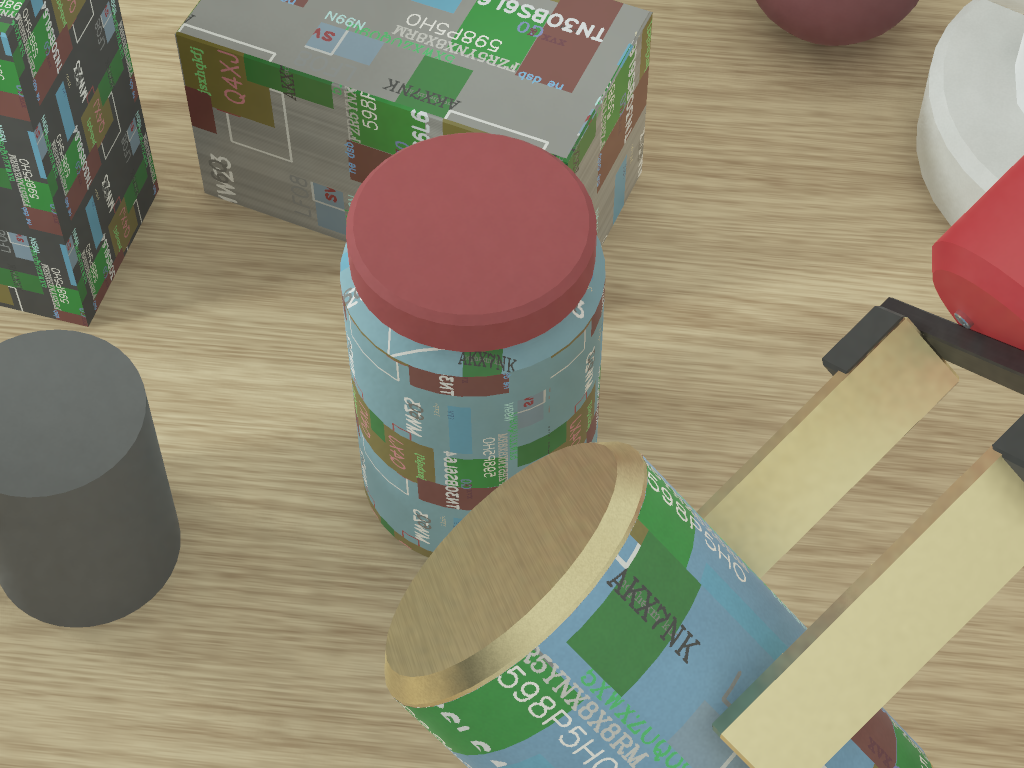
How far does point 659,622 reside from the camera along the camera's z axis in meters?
0.42

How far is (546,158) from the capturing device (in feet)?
1.82

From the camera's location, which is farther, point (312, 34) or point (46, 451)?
point (312, 34)

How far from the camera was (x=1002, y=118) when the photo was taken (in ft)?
2.23

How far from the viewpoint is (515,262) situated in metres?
0.53

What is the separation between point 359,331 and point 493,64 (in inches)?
4.97

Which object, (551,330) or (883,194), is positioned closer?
(551,330)

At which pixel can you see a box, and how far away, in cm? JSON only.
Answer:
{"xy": [403, 84], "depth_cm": 63.2}

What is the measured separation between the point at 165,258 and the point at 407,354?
0.18 m

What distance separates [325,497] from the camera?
0.64 metres

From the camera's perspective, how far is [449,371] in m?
0.54

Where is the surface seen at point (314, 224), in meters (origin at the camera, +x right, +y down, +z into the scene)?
(-0.065, -0.053, 0.694)

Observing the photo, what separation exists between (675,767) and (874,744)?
0.05m

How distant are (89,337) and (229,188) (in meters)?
0.13

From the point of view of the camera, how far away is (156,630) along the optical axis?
2.004 ft

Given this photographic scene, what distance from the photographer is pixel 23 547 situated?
0.58 metres

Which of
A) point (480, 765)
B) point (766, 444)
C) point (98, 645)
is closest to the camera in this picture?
point (480, 765)

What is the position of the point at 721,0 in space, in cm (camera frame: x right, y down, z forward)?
(7.6, -13.9, 76.0)
